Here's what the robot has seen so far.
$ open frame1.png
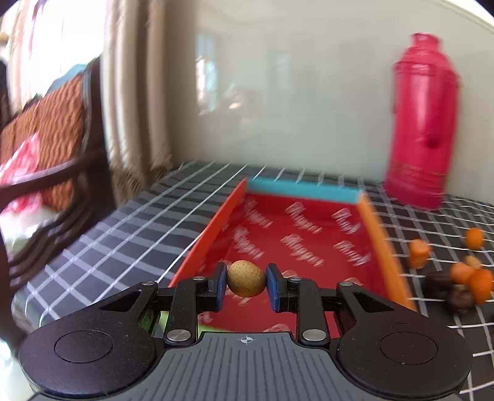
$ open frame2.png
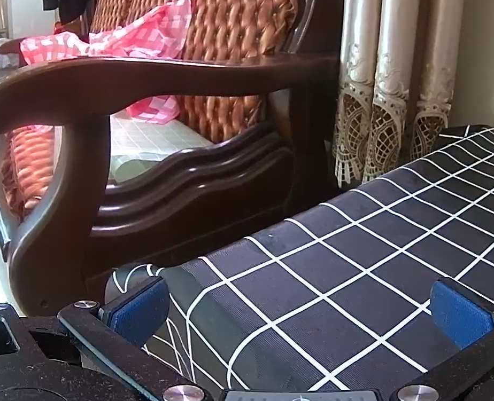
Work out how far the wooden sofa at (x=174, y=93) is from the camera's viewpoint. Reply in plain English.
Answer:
The wooden sofa at (x=174, y=93) sits 49.3 cm from the camera.
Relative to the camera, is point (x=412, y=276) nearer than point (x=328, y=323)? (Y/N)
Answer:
N
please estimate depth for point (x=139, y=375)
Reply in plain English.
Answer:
Point (x=139, y=375) has a depth from the camera of 6.9 cm.
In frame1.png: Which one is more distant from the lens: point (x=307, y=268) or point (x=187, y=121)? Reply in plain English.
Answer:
Looking at point (x=307, y=268) and point (x=187, y=121), the one further back is point (x=187, y=121).
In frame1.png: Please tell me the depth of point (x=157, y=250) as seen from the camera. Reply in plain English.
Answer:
Looking through the camera, point (x=157, y=250) is about 26.6 cm away.
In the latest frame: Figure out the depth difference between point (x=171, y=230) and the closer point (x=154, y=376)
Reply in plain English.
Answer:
Seen from the camera, point (x=171, y=230) lies further off than point (x=154, y=376) by about 52.5 cm.
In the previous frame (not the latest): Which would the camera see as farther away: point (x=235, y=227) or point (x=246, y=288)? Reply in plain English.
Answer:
Seen from the camera, of point (x=235, y=227) and point (x=246, y=288) the further one is point (x=235, y=227).
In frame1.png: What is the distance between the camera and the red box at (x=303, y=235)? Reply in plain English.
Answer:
The range from the camera to the red box at (x=303, y=235) is 29.0 cm.
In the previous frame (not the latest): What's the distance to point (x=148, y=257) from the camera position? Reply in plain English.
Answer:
In camera coordinates, point (x=148, y=257) has a depth of 25.3 cm.
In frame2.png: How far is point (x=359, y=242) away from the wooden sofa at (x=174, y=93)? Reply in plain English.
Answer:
Going straight from point (x=359, y=242) to the wooden sofa at (x=174, y=93) covers 32.5 cm.
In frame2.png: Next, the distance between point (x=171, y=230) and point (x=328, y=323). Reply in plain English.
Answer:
In the real scene, point (x=171, y=230) and point (x=328, y=323) are separated by 41.8 cm, point to point.
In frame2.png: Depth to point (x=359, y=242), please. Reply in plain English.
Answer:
The picture puts point (x=359, y=242) at a depth of 27.4 cm.
